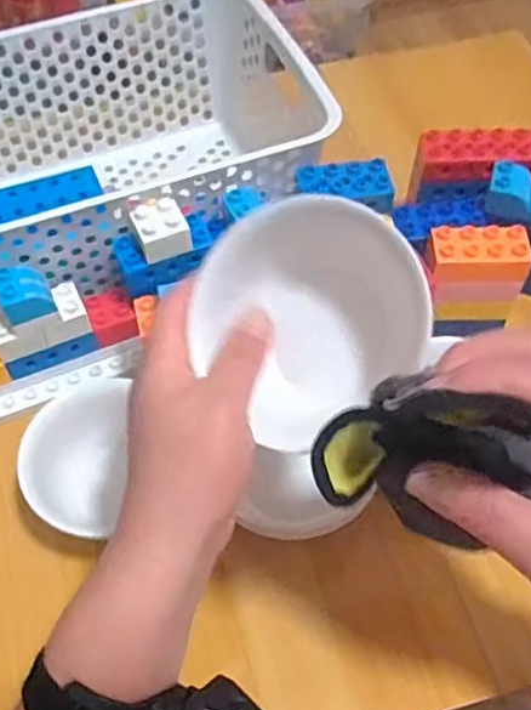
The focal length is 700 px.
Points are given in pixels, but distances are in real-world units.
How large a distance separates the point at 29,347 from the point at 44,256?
0.061 metres

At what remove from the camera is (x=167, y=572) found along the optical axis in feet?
0.933

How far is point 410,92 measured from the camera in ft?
2.428

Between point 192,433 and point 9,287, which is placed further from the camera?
point 9,287

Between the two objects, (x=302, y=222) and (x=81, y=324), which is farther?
(x=81, y=324)

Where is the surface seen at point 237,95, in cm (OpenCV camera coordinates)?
(-2.6, -21.9, 65.7)

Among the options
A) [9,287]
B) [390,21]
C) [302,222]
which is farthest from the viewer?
[390,21]

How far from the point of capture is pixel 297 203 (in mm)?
314

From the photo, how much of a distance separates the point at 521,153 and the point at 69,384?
1.204 feet

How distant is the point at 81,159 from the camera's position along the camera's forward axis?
64.9cm

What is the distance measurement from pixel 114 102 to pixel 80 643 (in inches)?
19.06

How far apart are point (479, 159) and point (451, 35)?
136.5 cm

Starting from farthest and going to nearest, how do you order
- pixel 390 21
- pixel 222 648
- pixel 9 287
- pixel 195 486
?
pixel 390 21 > pixel 9 287 > pixel 222 648 > pixel 195 486

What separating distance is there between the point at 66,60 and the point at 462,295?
360 millimetres

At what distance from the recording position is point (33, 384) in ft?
1.622

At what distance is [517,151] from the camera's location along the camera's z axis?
1.790 ft

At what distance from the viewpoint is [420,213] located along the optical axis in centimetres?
51.7

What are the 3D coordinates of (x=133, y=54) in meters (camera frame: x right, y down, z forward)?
(-0.107, -0.237, 0.615)

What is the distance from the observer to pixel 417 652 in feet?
1.299

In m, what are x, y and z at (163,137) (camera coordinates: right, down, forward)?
(-0.092, -0.188, 0.667)

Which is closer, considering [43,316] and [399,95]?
[43,316]

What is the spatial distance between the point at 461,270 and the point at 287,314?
0.180m

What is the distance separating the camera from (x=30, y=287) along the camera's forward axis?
0.453 metres
